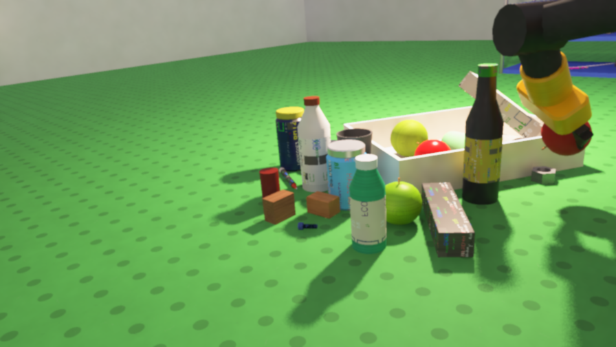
deeper object, the point at x=405, y=148 vs the block at x=279, y=206: point at x=405, y=148
the point at x=443, y=118 distance from viewpoint (cm): 111.7
the box at x=507, y=110 to the block at x=279, y=206 straight line (cm): 51.6
the nut at x=543, y=175 z distance from camera (cm): 82.4
depth of the box at x=507, y=110 (cm): 91.3
farther one between the point at x=507, y=91 and the point at x=188, y=96: point at x=188, y=96
the point at x=291, y=120 depth (from camera) (cm): 95.5
